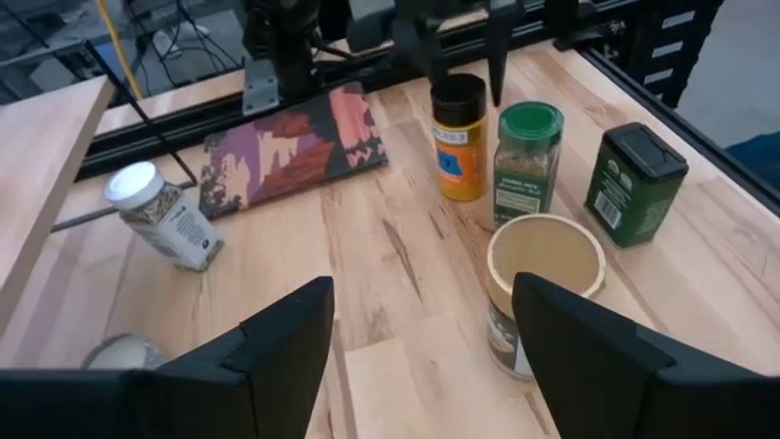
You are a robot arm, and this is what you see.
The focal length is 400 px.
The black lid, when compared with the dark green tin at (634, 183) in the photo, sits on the left.
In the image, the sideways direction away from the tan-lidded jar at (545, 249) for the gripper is left.
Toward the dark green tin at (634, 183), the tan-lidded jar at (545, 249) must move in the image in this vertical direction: up.
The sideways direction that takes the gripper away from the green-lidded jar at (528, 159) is left.
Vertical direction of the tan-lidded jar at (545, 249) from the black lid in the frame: down
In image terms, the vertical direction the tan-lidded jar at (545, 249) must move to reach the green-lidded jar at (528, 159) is up.
